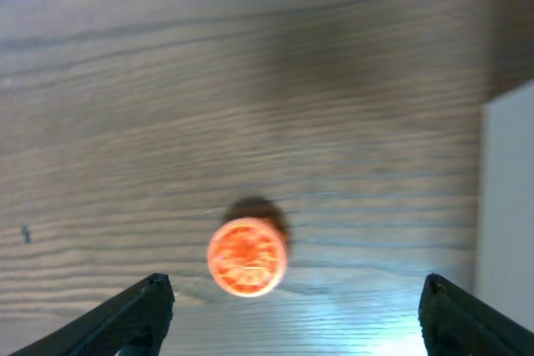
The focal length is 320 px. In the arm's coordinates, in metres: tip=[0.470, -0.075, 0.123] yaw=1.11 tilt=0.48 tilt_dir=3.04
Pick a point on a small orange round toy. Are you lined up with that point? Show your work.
Small orange round toy: at (246, 257)
Where the gripper would land: (321, 225)
Offset right in the image ≈ -0.047 m
Offset up in the image ≈ -0.019 m
Image right, in the arm's axes = (cos(yaw), sin(yaw)) = (cos(1.11), sin(1.11)) = (0.445, 0.896)
Image up, in the arm's axes = (-sin(yaw), cos(yaw)) = (-0.896, 0.445)
Move = offset right · image right + offset up · image up = -0.047 · (0.445, 0.896) + (-0.019) · (-0.896, 0.445) = (-0.004, -0.051) m
Target = tip + move = (0.470, -0.075) + (-0.004, -0.051) = (0.466, -0.126) m
Length of the move = √((-0.004)² + (-0.051)²) = 0.051 m
Lined up (within 0.02 m)? 0.051 ≥ 0.02, so no
